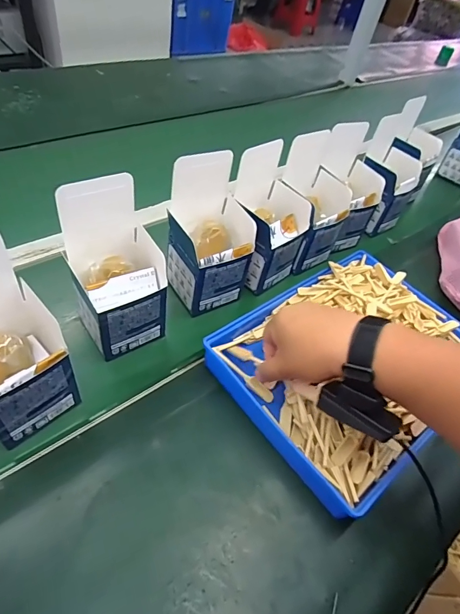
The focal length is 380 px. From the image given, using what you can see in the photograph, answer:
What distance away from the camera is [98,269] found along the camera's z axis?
0.425 metres

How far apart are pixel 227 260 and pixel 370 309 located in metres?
0.195

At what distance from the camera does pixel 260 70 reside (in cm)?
118.0

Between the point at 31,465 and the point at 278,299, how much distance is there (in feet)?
1.106

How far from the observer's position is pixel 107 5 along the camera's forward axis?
75.69 inches

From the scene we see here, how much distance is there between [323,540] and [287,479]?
6.1 cm

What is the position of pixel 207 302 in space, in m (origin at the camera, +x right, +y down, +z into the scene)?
(-0.031, -0.006, 0.509)

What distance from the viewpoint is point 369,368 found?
31.1 cm

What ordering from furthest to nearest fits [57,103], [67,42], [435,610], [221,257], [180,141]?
[67,42] → [180,141] → [57,103] → [435,610] → [221,257]

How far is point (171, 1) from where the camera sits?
6.651 feet

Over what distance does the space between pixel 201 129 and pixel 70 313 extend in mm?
811

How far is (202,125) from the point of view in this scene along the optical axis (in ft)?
3.611

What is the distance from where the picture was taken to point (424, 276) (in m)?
0.639

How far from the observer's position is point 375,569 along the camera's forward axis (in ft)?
1.155

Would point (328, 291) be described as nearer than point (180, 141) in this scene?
Yes

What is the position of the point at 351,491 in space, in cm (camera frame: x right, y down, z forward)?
(11.5, 17.4, 36.1)

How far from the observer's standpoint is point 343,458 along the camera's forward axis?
14.91 inches

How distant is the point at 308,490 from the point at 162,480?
147 millimetres

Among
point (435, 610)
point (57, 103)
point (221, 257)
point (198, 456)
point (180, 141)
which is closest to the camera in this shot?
point (198, 456)

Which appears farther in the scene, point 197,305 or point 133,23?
point 133,23

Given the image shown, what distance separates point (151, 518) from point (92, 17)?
7.606 feet

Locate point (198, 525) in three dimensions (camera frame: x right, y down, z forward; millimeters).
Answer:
(-29, 202, 355)

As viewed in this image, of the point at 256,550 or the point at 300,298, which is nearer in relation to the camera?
the point at 256,550
